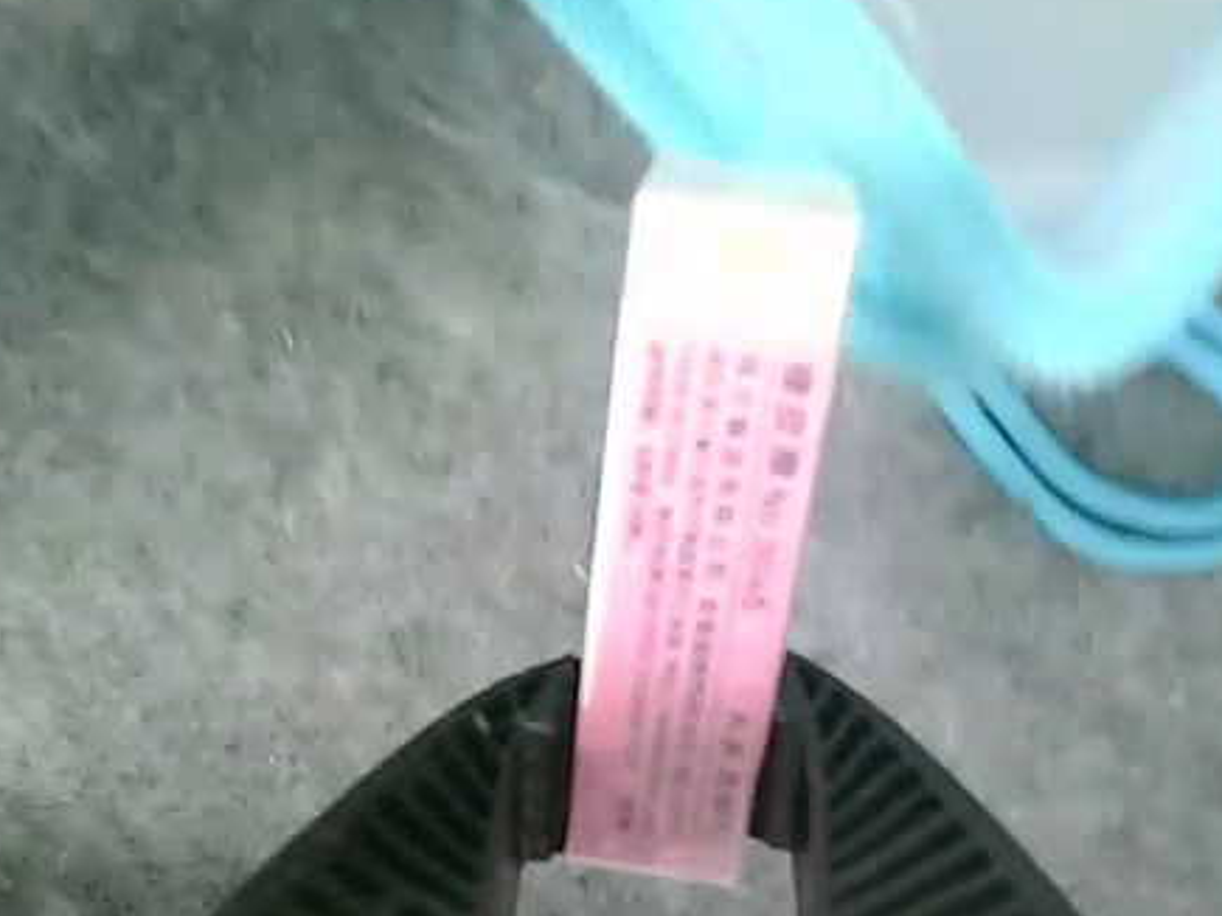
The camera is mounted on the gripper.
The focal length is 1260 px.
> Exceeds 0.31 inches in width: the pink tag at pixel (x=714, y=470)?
Yep.
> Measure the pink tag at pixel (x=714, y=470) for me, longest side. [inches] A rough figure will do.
3 inches.
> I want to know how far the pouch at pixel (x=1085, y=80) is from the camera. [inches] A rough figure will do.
8 inches.
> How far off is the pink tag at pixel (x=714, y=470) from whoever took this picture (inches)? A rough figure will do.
4 inches.
